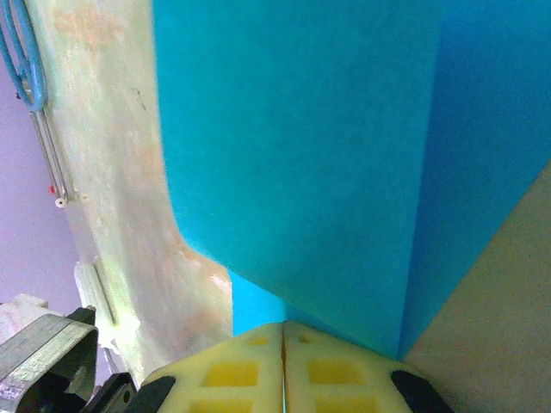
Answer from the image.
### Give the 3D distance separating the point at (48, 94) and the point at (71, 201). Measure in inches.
5.7 in

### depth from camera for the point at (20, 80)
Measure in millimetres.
424 mm

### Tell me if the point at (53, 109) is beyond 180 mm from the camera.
Yep

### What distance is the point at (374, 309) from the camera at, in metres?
0.068 m

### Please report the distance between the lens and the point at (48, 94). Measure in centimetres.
35.1 cm

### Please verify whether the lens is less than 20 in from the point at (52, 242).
Nope

